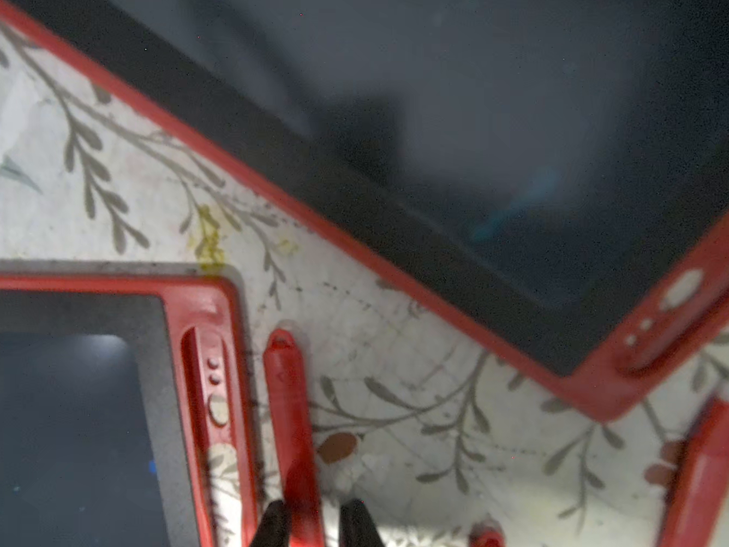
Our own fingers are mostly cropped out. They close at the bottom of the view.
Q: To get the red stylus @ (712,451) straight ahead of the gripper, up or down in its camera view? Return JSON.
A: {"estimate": "up"}
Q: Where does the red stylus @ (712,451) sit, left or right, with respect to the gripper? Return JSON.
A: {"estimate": "right"}
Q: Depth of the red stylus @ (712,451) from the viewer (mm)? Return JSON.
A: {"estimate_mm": 77}
